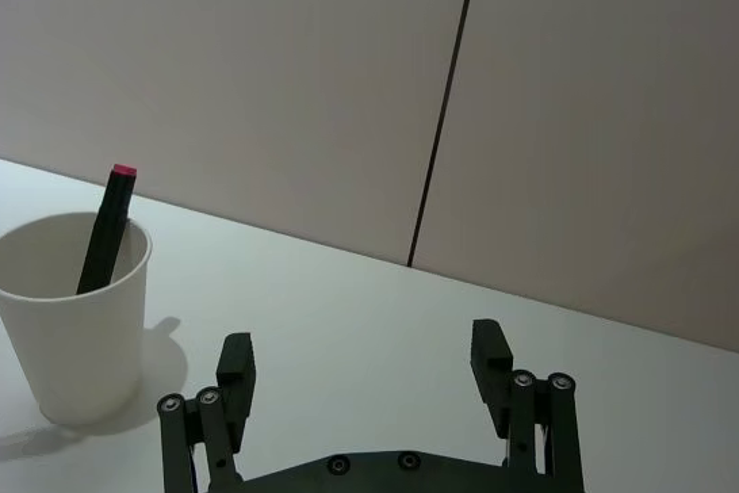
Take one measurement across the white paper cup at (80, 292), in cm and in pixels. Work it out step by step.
True span ≈ 12.8 cm
Opposite edges: (46, 218), (129, 398)
Apparent span = √((129 − 46)² + (398 − 218)²) = 198 px
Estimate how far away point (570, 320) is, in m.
0.489
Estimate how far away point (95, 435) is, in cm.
33.4
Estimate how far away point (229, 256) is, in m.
0.511
